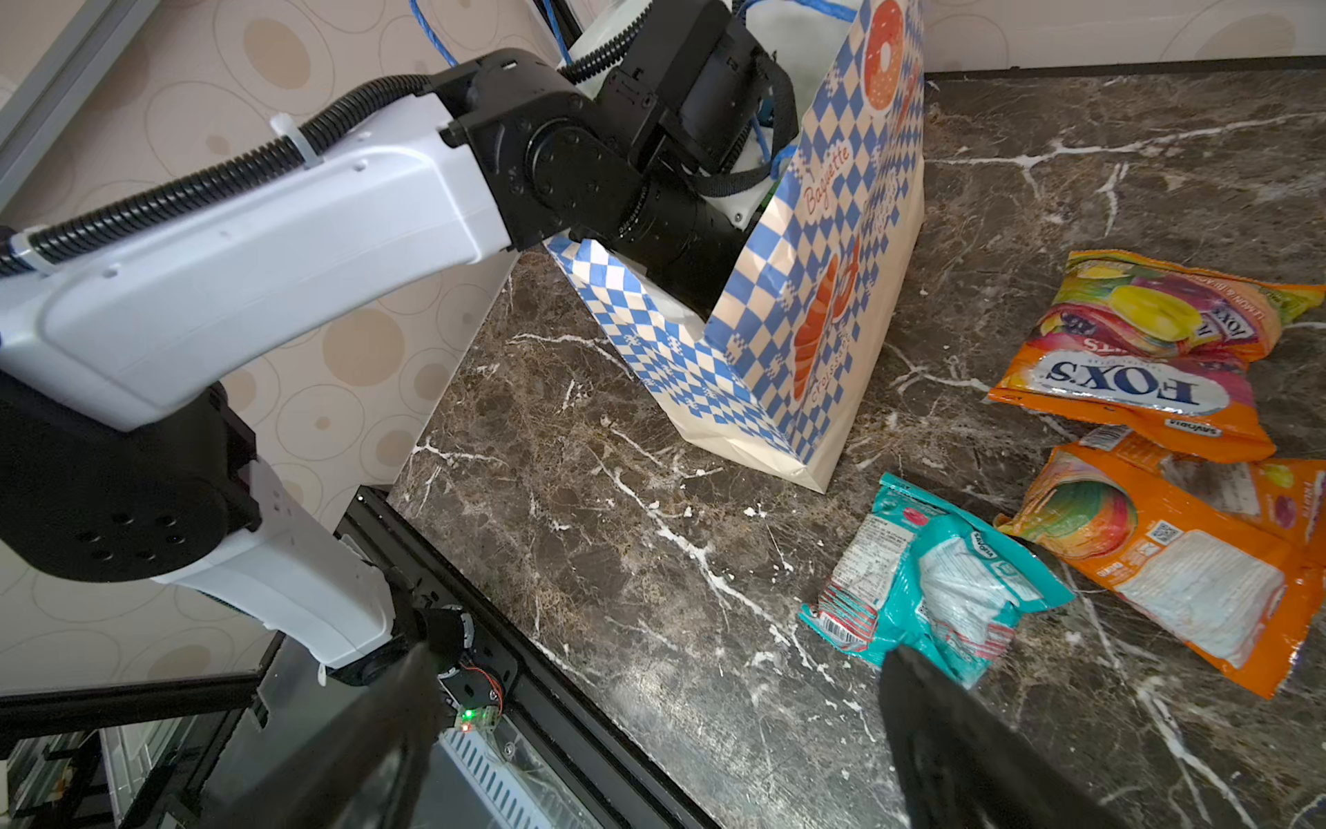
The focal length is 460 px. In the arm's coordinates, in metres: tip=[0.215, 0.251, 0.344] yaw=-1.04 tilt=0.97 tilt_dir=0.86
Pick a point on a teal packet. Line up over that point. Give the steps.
Teal packet: pixel (936, 585)
Where the gripper would land: (843, 652)
Offset right in the image: about 0.070 m
Offset up in the image: about 0.040 m
Image right, in the arm's axes = (cos(yaw), sin(yaw)) = (cos(-1.04), sin(-1.04)) = (0.506, -0.862)
Image up, in the arm's axes = (-sin(yaw), cos(yaw)) = (0.862, 0.506)
Move = offset right * image right + offset up * image up = 0.070 * (0.506, -0.862) + 0.040 * (0.862, 0.506) = (0.070, -0.040) m
Goal = tip + move = (0.215, 0.251) + (0.070, -0.040) = (0.285, 0.211) m
Length of the move = sqrt(0.070^2 + (-0.040)^2) = 0.081 m
Lined up to begin with (within 0.02 m)? 0.081 >= 0.02, so no
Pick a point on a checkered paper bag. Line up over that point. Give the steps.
Checkered paper bag: pixel (757, 384)
Where the gripper would land: (843, 652)
Offset right in the image: about -0.002 m
Offset up in the image: about 0.118 m
Image right, in the arm's axes = (cos(yaw), sin(yaw)) = (cos(-1.04), sin(-1.04)) = (0.506, -0.862)
Image up, in the arm's axes = (-sin(yaw), cos(yaw)) = (0.862, 0.506)
Move = offset right * image right + offset up * image up = -0.002 * (0.506, -0.862) + 0.118 * (0.862, 0.506) = (0.101, 0.061) m
Goal = tip + move = (0.215, 0.251) + (0.101, 0.061) = (0.316, 0.312) m
Length of the move = sqrt(0.101^2 + 0.061^2) = 0.118 m
Lined up to begin with (within 0.02 m)? 0.118 >= 0.02, so no
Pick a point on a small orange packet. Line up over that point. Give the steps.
Small orange packet: pixel (1148, 338)
Where the gripper would land: (843, 652)
Offset right in the image: about 0.232 m
Offset up in the image: about 0.186 m
Image right, in the arm's axes = (cos(yaw), sin(yaw)) = (cos(-1.04), sin(-1.04)) = (0.506, -0.862)
Image up, in the arm's axes = (-sin(yaw), cos(yaw)) = (0.862, 0.506)
Move = offset right * image right + offset up * image up = 0.232 * (0.506, -0.862) + 0.186 * (0.862, 0.506) = (0.278, -0.106) m
Goal = tip + move = (0.215, 0.251) + (0.278, -0.106) = (0.493, 0.145) m
Length of the move = sqrt(0.278^2 + (-0.106)^2) = 0.298 m
Lined up to begin with (within 0.02 m)? 0.298 >= 0.02, so no
